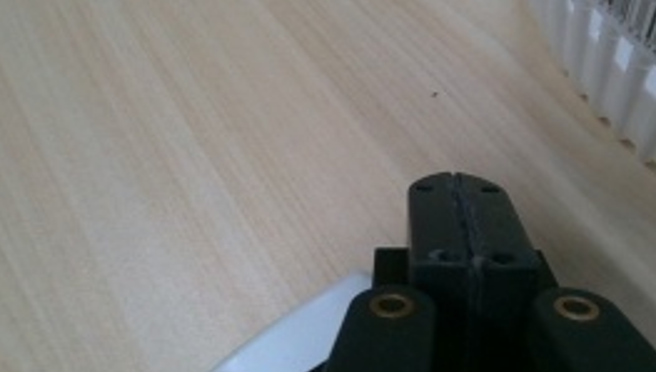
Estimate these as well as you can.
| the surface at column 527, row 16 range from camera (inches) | 5.7 |
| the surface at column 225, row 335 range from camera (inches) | 5.5 |
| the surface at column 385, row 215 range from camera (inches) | 5.4 |
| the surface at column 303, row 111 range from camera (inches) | 6.1 |
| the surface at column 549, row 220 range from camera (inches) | 4.9 |
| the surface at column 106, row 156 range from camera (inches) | 6.7 |
